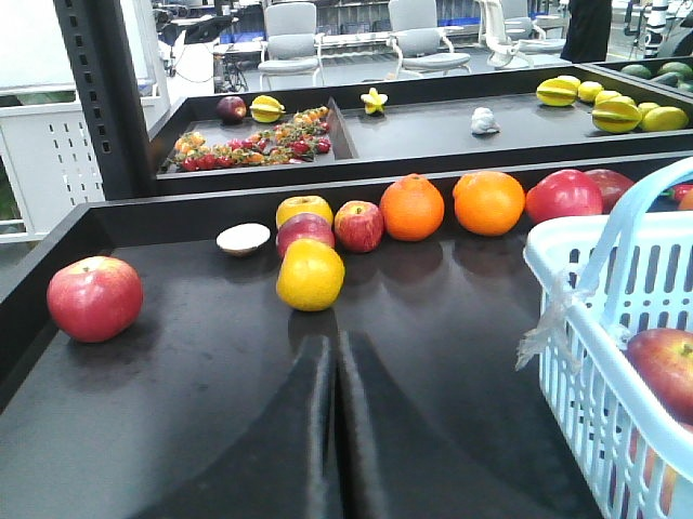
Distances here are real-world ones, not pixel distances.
Straight-line distance, the spot at pixel [217, 132] to the spot at pixel [290, 334]?

approx. 939 mm

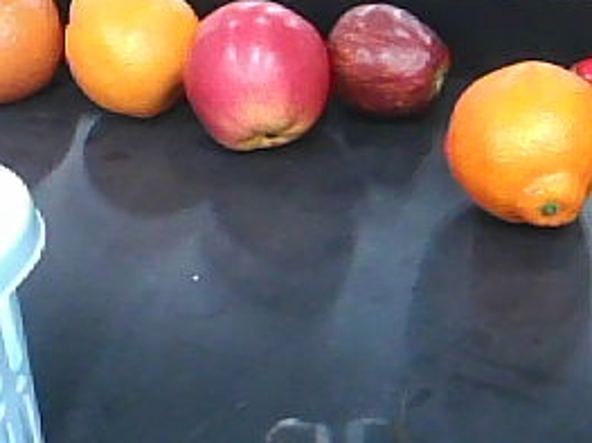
Straight-line distance, the spot at pixel [174, 113] to the spot at pixel [471, 295]?

approx. 282 mm

